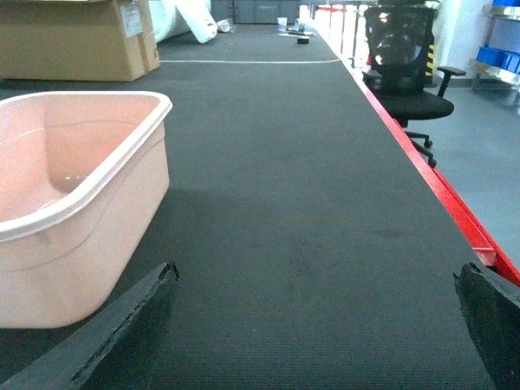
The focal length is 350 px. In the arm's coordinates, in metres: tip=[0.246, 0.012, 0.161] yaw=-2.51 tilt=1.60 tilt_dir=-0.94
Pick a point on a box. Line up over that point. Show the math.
Box: pixel (77, 194)
Where the gripper would land: below the picture
Gap right in the picture ≈ -0.168 m
Gap up in the picture ≈ 0.153 m
Picture right, in the arm's axes = (cos(yaw), sin(yaw)) = (cos(-2.51), sin(-2.51)) = (-0.807, -0.590)
Picture up, in the arm's axes = (-sin(yaw), cos(yaw)) = (0.590, -0.807)
Move = gap right * picture right + gap up * picture up = -0.168 * (-0.807, -0.590) + 0.153 * (0.590, -0.807) = (0.226, -0.024) m
Target = tip + move = (0.246, 0.012) + (0.226, -0.024) = (0.472, -0.012) m
Distance to move = sqrt(0.226^2 + (-0.024)^2) = 0.227 m
Lined up already (within 0.02 m)? 0.227 >= 0.02, so no
